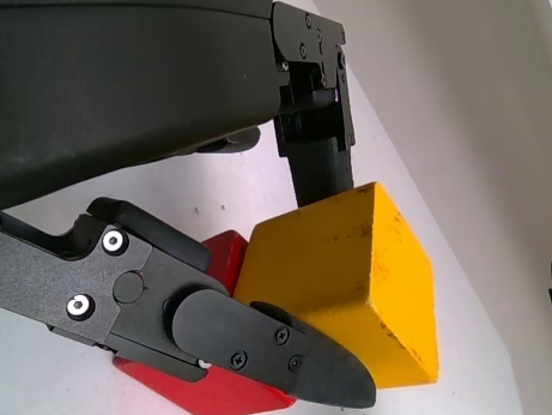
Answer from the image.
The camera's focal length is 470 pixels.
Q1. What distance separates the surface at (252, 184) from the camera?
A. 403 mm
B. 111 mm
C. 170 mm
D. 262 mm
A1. D. 262 mm

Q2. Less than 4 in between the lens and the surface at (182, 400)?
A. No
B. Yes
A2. A. No

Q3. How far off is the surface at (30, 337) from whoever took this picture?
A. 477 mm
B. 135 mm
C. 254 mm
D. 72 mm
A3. B. 135 mm

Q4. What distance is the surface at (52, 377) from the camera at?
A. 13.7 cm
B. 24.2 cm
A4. A. 13.7 cm

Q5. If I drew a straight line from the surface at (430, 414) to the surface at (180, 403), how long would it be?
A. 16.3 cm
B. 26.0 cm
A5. B. 26.0 cm

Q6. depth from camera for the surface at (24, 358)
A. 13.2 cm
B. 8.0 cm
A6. A. 13.2 cm

